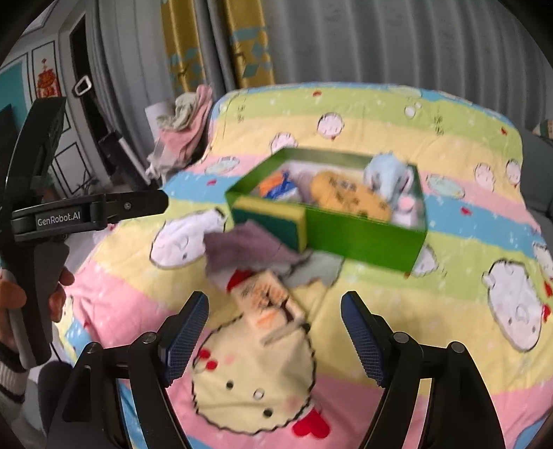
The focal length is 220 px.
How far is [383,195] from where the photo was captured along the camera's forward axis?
29.7 centimetres

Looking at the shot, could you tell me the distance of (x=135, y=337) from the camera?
0.215 m

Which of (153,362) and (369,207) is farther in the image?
(369,207)

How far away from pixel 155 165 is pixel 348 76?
0.862 m

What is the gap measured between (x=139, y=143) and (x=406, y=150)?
1.734 m

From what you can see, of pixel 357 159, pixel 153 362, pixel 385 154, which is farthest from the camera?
pixel 357 159

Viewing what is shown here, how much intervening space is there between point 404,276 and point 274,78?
40.98 inches

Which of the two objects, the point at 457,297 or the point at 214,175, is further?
the point at 214,175

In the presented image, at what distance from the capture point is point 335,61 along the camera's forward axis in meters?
0.727

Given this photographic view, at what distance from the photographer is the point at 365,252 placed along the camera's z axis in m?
0.250

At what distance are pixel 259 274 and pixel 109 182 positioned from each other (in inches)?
103.93

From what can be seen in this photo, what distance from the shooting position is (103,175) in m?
1.857

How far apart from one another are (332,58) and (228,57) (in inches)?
19.97

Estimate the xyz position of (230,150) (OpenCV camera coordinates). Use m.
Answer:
(-0.143, -0.237, 0.648)

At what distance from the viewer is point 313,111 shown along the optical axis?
0.532 meters

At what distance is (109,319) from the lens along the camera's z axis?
9.20 inches

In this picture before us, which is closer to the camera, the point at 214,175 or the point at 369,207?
the point at 369,207

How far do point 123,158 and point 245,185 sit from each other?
1234mm

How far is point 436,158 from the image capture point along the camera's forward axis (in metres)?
0.426

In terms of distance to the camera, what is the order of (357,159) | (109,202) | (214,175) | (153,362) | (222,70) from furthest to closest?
1. (222,70)
2. (214,175)
3. (357,159)
4. (109,202)
5. (153,362)

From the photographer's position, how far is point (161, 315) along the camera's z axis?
245 millimetres

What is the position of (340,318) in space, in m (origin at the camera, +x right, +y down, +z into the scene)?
(0.070, 0.102, 0.214)

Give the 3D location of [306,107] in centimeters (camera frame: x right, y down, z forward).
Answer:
(8.3, -32.7, 53.7)
